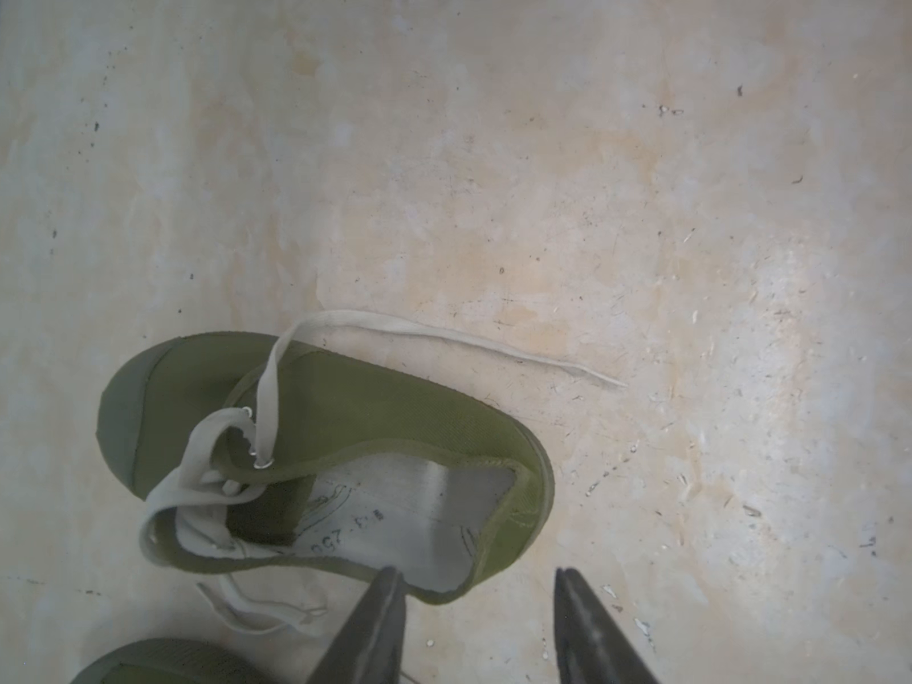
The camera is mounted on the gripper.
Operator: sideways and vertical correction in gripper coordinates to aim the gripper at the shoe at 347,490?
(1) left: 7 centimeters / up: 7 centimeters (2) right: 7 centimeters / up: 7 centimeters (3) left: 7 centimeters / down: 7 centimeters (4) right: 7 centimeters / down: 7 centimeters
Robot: (3)
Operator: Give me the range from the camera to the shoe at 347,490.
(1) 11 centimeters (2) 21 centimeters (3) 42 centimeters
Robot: (2)
